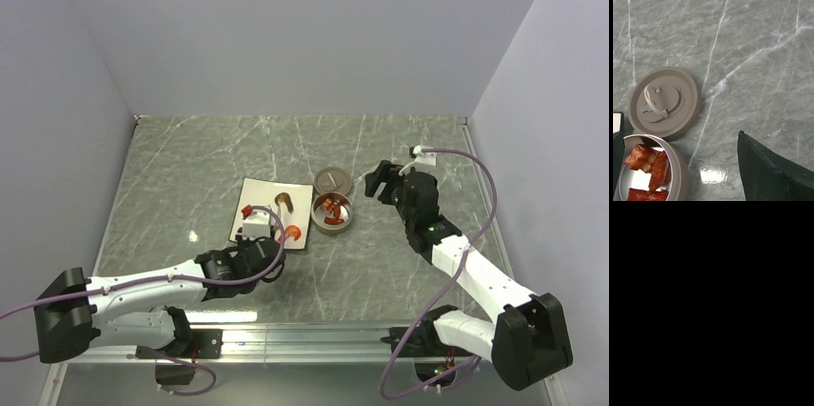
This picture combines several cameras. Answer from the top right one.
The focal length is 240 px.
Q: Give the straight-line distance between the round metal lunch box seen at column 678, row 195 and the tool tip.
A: 151 mm.
